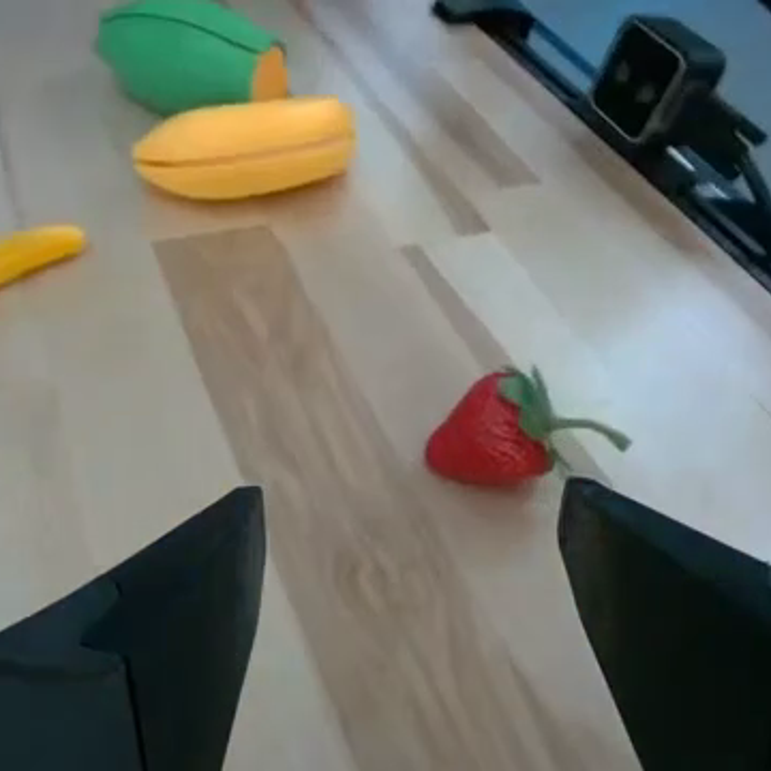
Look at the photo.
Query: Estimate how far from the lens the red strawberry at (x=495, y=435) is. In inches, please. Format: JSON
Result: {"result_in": 7}
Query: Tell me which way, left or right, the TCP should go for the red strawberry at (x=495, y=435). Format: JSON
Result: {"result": "right"}
